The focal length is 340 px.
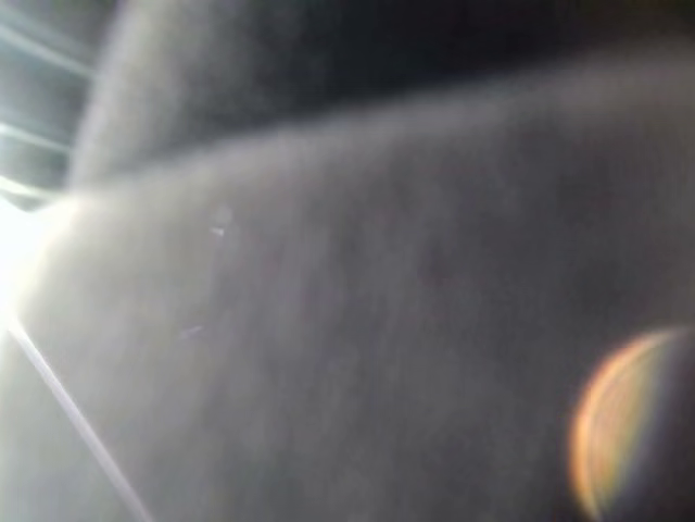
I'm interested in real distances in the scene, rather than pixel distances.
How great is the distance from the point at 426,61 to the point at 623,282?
7.1cm

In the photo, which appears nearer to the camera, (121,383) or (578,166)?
(121,383)

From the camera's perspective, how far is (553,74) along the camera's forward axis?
87 millimetres

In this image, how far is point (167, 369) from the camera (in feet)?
0.331

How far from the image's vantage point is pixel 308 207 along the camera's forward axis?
0.316 ft

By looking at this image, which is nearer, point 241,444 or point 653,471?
point 653,471

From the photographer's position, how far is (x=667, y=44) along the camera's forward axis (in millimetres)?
142

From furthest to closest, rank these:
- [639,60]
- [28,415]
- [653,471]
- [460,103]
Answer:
[639,60] > [28,415] > [460,103] > [653,471]

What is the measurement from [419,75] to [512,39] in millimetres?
23

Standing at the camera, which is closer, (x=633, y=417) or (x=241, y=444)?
(x=633, y=417)

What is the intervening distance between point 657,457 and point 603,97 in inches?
5.98

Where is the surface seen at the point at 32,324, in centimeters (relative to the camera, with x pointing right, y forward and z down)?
(-10.5, 12.0, 1.7)

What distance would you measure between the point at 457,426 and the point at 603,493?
3.0cm

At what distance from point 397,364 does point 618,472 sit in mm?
47

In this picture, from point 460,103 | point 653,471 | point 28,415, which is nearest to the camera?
point 653,471

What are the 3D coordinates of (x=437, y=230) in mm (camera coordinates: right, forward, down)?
(27, 85, -11)

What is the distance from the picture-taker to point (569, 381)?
0.240 feet

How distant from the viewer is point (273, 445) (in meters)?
0.088

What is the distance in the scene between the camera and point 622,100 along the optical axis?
0.147 m

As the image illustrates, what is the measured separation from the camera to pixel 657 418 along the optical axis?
67 mm

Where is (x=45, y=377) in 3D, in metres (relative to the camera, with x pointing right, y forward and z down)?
(-0.094, 0.112, 0.034)

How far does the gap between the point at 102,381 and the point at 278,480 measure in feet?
0.212

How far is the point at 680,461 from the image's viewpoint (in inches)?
2.54
